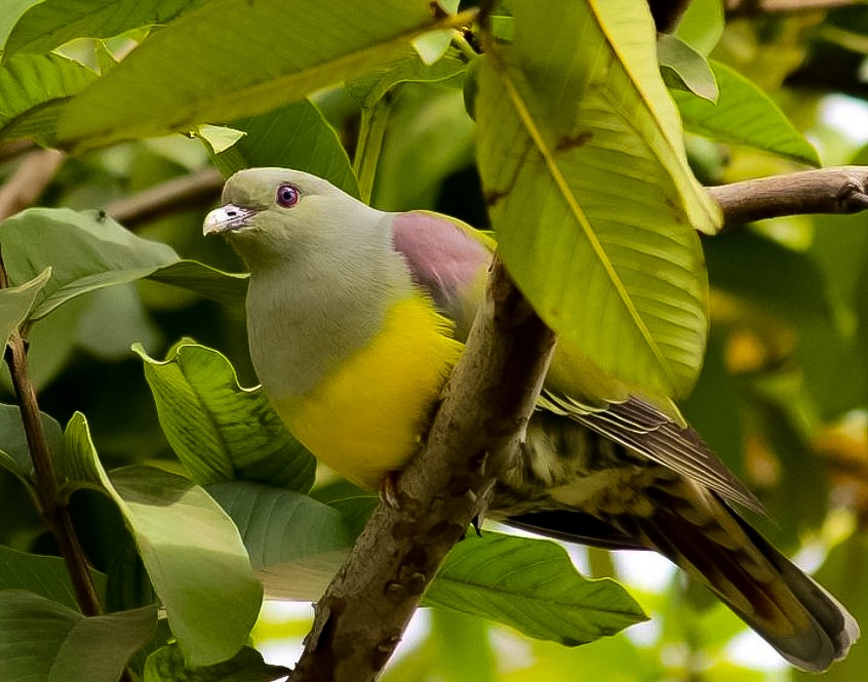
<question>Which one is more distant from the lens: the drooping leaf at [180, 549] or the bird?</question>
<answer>the bird</answer>
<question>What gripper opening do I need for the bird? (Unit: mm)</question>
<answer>91 millimeters</answer>
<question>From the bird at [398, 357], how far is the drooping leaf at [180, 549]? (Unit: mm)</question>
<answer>139 millimeters</answer>
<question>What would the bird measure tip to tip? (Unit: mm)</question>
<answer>312 millimeters</answer>
